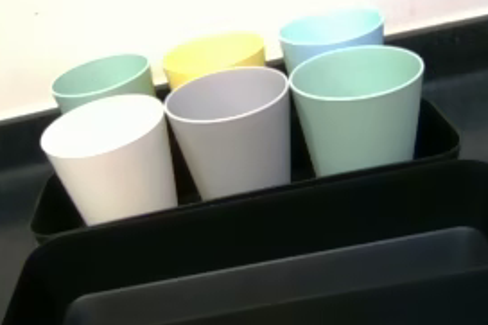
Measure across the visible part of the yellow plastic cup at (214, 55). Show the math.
Real size ≈ 7.8 cm
Edge pixels: (164, 69), (263, 43)
Size in the image = √((263 - 164)² + (69 - 43)²) = 102 px
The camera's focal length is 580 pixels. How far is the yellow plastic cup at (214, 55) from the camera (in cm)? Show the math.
Depth = focal length × real size / size in the image = 580 × 7.8 / 102 = 44.4 cm
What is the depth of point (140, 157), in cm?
33.5
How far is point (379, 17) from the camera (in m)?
0.407
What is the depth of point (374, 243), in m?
0.346
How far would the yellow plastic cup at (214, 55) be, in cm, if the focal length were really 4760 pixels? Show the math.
Depth = focal length × real size / size in the image = 4760 × 7.8 / 102 = 364.0 cm
